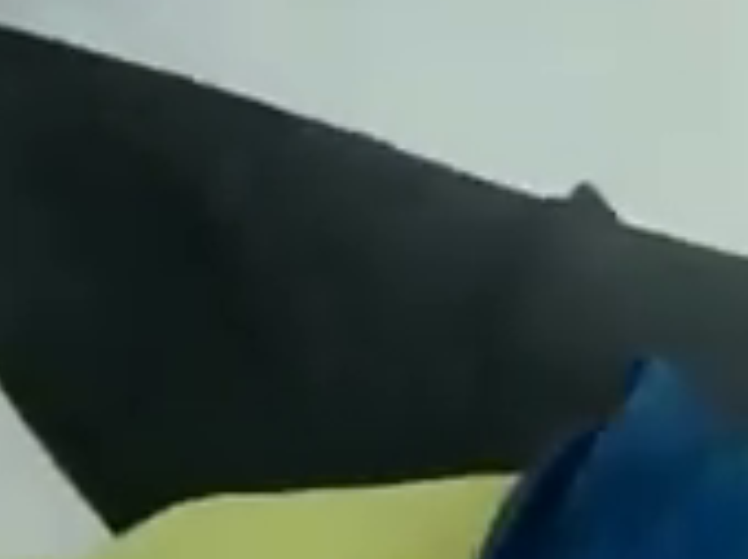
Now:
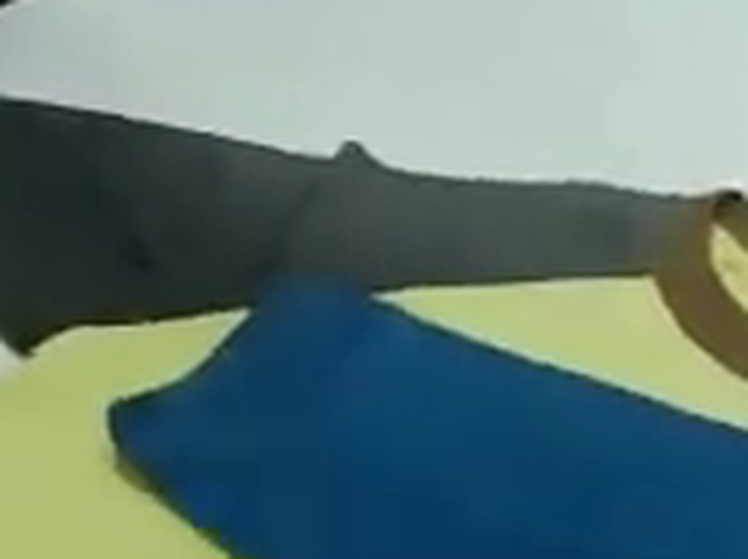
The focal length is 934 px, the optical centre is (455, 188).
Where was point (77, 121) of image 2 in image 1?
[164, 90]
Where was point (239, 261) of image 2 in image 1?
[443, 377]
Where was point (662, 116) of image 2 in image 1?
out of view
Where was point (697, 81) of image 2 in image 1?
out of view
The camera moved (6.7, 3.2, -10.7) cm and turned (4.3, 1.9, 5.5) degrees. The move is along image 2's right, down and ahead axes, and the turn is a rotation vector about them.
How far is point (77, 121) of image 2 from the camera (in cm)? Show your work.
In image 1: (164, 90)
Lens distortion: too large to triangulate
Depth by eye ≈ 41.8 cm
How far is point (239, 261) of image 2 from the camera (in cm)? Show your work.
In image 1: (443, 377)
Lens distortion: small
With the camera's turn undone = (443, 377) rotated by (-4.3, -1.9, -5.5) degrees = (433, 453)
Shift in x = 433 - 239 = 194 px
Pixels from centre = 433 - 455 = -22 px
Depth = (focal length × move right - pixels from centre × move ahead) / shift = (934 × 6.7 - (-22) × (-10.7)) / 194 = (6257.8 - 235.4) / 194 = 6022.4 / 194 = 31.0 cm
